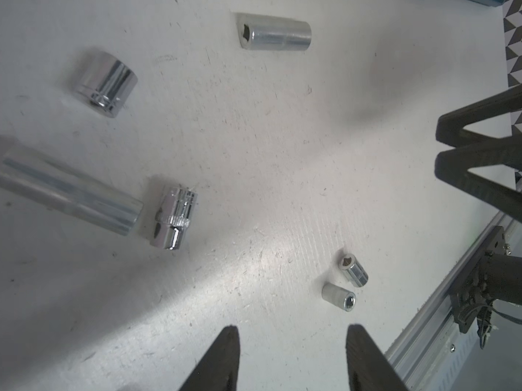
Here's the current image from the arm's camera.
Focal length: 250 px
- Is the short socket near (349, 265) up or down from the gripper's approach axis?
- In the end effector's frame, the vertical direction toward the short socket near (349, 265) is down.
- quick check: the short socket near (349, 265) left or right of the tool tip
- To line up with the short socket near (349, 265), the gripper must shift right.
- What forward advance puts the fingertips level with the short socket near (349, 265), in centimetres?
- Along the tool axis, the short socket near (349, 265) sits beyond the tool tip by 8.7cm.
